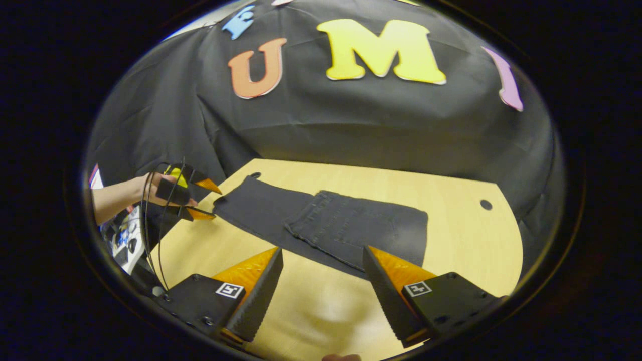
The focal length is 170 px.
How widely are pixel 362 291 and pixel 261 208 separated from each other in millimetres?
340

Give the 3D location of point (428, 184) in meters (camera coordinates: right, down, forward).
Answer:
(0.326, 0.001, 0.420)

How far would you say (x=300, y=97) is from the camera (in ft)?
1.60

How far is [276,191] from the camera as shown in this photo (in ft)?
1.54

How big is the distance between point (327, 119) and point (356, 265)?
1.562ft

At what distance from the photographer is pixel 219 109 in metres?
0.61

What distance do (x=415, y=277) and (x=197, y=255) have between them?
1.504ft

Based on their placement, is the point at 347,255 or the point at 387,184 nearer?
the point at 347,255

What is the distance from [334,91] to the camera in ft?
1.41

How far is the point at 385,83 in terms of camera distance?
354mm

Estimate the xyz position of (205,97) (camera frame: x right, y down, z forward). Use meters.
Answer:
(-0.596, -0.509, 0.545)

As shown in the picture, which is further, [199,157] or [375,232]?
[199,157]

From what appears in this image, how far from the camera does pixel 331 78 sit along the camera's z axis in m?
0.41

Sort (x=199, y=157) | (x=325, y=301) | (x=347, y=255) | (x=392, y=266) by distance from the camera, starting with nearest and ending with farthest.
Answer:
1. (x=392, y=266)
2. (x=325, y=301)
3. (x=347, y=255)
4. (x=199, y=157)

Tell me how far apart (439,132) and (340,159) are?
1.169ft

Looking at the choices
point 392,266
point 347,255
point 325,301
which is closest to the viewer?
point 392,266

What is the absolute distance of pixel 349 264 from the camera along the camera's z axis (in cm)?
24.7

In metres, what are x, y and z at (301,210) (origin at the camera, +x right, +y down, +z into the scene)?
(-0.048, 0.068, 0.368)

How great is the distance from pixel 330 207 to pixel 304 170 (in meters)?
0.27

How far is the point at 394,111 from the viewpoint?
0.39 m

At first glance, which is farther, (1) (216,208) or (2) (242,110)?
(2) (242,110)

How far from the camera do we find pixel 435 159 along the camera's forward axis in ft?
1.37

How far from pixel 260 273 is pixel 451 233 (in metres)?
0.38
